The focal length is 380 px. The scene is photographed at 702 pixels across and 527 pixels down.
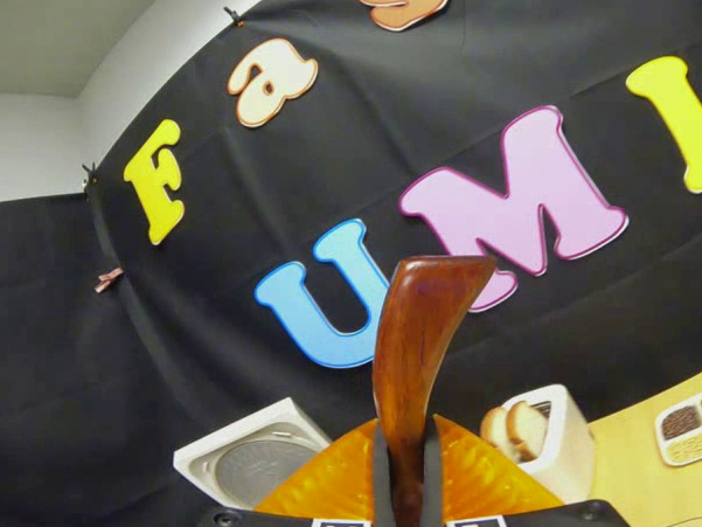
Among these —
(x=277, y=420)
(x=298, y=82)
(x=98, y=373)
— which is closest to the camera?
(x=277, y=420)

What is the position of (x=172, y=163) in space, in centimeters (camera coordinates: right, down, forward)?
(-46.3, -28.0, 84.6)

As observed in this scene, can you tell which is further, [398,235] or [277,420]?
[398,235]

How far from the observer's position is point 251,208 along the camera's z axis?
0.820 metres

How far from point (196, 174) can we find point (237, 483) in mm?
747

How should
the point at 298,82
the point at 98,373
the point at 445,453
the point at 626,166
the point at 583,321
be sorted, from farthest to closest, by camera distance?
the point at 98,373, the point at 298,82, the point at 583,321, the point at 626,166, the point at 445,453

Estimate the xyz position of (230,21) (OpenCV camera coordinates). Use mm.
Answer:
(-377, -769, 819)

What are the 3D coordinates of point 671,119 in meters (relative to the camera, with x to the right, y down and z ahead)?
(0.603, -0.315, 0.468)

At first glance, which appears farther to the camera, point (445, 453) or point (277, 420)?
point (277, 420)

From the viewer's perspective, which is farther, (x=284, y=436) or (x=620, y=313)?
(x=620, y=313)

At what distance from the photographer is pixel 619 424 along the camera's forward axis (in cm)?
48.2

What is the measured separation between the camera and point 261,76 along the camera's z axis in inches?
31.01

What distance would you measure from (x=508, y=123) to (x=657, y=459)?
0.716m

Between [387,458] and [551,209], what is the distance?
2.095 ft

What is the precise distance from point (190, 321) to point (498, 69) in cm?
91.7

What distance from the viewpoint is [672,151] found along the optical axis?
0.481 meters

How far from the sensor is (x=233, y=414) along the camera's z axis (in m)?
0.824

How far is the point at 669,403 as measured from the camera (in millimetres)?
425

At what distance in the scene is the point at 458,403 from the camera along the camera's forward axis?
742 millimetres

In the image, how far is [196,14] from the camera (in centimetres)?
83.6

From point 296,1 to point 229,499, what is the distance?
3.916ft

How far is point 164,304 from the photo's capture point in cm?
84.4

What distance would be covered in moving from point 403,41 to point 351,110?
20.8 centimetres
